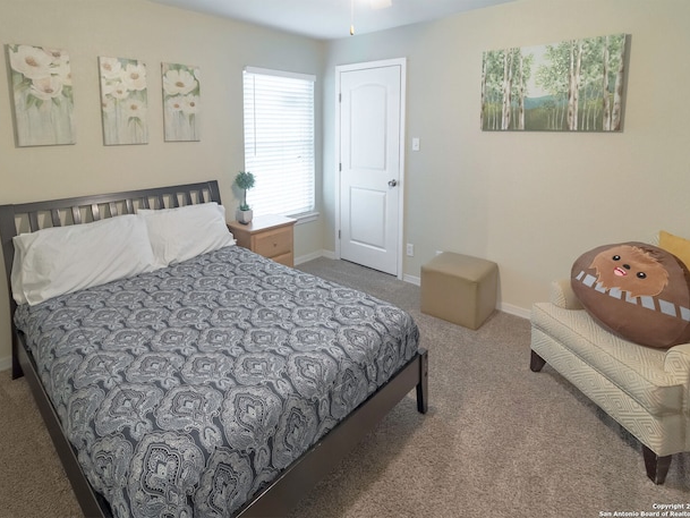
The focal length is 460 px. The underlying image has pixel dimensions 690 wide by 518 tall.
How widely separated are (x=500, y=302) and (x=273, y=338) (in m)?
2.44

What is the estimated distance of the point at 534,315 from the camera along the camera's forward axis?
274 cm

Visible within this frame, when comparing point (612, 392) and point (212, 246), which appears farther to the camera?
point (212, 246)

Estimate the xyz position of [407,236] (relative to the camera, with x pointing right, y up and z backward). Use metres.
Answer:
(0.60, 0.22, -4.42)

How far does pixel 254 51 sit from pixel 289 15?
557 mm

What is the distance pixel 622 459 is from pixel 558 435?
0.28 m

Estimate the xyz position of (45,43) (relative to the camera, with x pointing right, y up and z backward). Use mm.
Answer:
(-1840, 1325, -2791)

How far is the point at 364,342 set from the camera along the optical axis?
2.07m

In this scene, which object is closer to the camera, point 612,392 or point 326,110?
point 612,392

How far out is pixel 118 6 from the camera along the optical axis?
10.2 ft

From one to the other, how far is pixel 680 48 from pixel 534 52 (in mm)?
872

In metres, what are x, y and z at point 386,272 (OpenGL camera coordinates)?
(0.43, -0.14, -4.70)

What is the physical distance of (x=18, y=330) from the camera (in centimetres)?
258

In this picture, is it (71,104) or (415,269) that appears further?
(415,269)

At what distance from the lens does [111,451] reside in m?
1.44

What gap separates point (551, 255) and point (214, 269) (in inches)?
97.6

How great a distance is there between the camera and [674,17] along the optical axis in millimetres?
2720

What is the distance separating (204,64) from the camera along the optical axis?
145 inches

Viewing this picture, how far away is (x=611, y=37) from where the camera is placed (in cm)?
293

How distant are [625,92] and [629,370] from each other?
1.88 meters

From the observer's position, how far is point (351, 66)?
176 inches

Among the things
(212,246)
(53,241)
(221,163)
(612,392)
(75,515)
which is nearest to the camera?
(75,515)

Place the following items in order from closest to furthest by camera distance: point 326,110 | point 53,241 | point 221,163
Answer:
point 53,241 → point 221,163 → point 326,110
